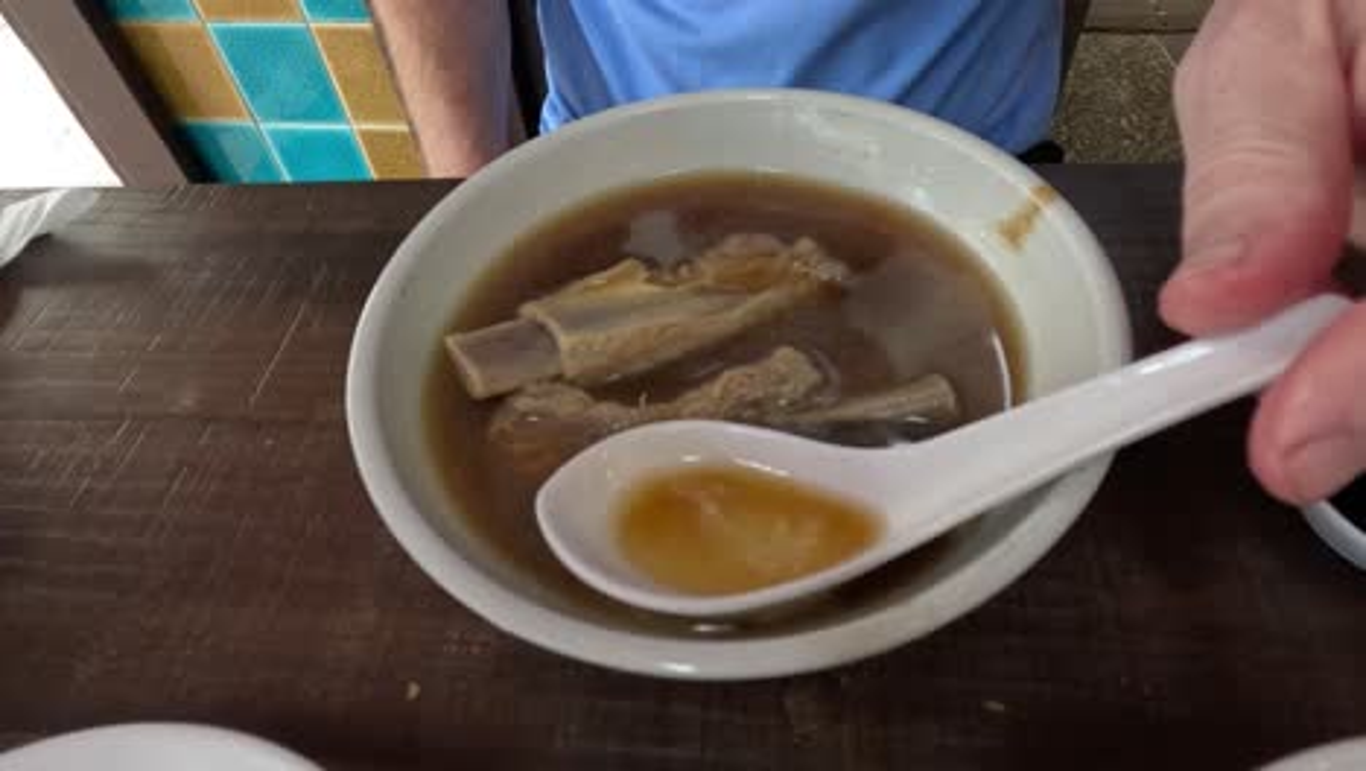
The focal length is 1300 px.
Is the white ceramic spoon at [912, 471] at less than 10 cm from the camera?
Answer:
No.
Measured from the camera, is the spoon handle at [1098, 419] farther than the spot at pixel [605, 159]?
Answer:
No.
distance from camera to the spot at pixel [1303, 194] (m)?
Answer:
About 0.192 m.
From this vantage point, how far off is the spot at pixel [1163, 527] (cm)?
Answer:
About 21.4 cm.
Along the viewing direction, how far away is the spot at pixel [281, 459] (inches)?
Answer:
About 9.4 in.
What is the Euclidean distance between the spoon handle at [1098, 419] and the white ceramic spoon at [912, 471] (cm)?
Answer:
About 2.9 cm.
